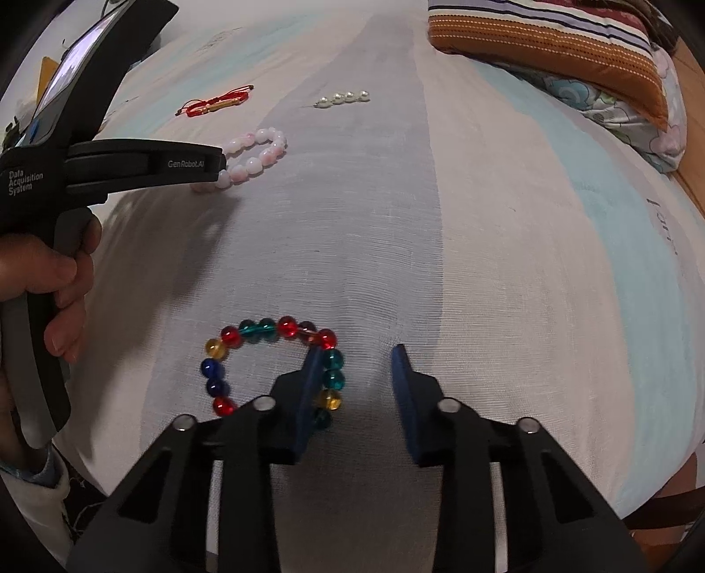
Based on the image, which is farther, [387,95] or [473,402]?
[387,95]

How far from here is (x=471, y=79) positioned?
1.090 feet

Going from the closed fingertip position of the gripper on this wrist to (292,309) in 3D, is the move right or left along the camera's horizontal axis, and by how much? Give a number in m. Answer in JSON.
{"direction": "left", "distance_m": 0.032}

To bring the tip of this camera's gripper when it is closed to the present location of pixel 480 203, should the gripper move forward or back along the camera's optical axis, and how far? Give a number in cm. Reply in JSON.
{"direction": "forward", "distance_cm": 3.0}

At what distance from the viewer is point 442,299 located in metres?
0.128

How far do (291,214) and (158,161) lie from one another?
0.082 meters

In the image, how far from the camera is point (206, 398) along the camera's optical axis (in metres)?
0.101

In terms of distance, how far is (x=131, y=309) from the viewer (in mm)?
115

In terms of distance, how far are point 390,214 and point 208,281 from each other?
10.6 centimetres

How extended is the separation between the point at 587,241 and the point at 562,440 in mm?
144

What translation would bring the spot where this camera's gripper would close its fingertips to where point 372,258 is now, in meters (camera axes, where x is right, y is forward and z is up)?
(0.005, 0.007, 0.051)

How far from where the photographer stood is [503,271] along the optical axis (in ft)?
0.447

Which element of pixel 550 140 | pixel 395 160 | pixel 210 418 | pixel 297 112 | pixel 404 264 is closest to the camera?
pixel 210 418

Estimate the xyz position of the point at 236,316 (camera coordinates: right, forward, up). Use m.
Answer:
(-0.059, 0.120, -0.014)

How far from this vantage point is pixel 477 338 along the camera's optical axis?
0.119m

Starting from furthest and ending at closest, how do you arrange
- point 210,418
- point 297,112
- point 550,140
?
point 550,140, point 297,112, point 210,418

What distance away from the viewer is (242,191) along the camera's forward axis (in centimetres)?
15.5

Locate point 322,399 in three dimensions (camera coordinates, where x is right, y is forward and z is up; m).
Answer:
(-0.015, 0.103, -0.045)

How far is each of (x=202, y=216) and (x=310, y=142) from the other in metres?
0.096

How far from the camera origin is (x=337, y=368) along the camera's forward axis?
0.109m

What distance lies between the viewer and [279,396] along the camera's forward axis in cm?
8.0

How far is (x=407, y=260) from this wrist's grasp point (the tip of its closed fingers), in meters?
0.056

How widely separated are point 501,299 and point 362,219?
87mm

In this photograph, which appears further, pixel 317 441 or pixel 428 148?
pixel 428 148

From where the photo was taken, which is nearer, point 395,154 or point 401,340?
point 401,340

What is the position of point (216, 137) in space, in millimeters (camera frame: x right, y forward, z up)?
(-127, 189, 132)

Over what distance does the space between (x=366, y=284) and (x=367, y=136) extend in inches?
5.10
